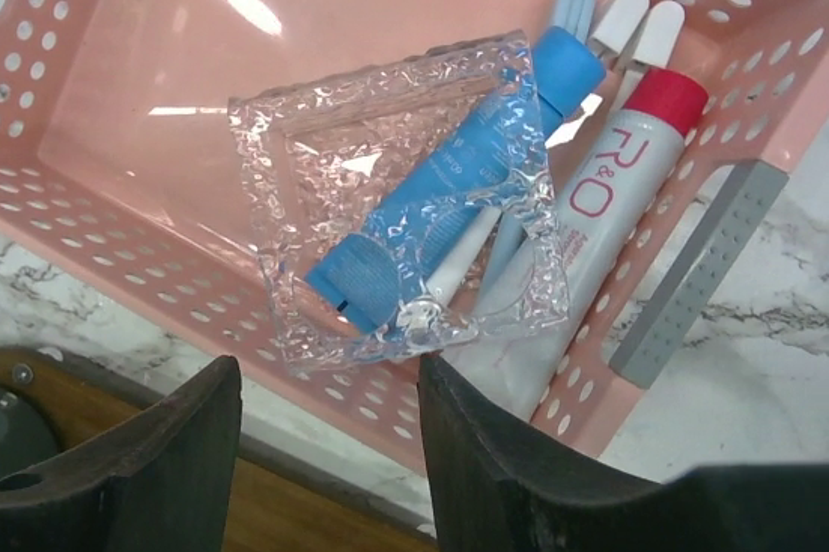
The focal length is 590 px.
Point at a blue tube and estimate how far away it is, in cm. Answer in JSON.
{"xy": [355, 277], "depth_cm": 20.1}
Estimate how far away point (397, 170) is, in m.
0.197
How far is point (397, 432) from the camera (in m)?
0.219
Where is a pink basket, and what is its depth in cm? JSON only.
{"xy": [65, 119], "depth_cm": 29.5}
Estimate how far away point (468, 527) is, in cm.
8.1
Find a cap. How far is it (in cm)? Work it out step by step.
Position in the image: (667, 97)
Opposite edges: (639, 85), (701, 114)
Size in pixels = √((701 - 639)² + (114 - 85)²) = 68 px
Physical size ≈ 2.6 cm
Distance = focal length × physical size / size in pixels = 590 × 2.6 / 68 = 22.6 cm
